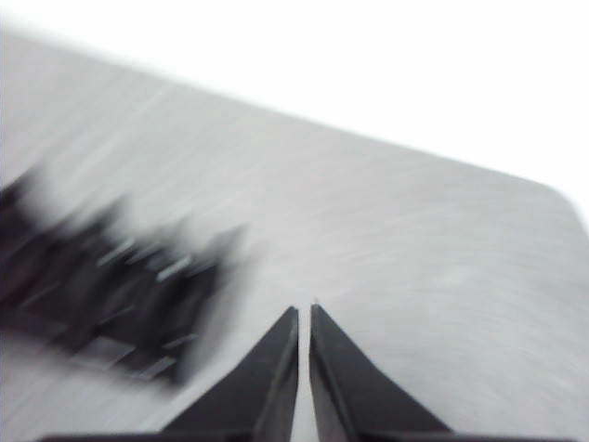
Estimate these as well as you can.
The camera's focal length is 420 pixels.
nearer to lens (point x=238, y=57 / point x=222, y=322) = point x=222, y=322
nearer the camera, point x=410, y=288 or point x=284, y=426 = point x=284, y=426
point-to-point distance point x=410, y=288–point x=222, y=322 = 21 cm
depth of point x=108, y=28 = 69 cm
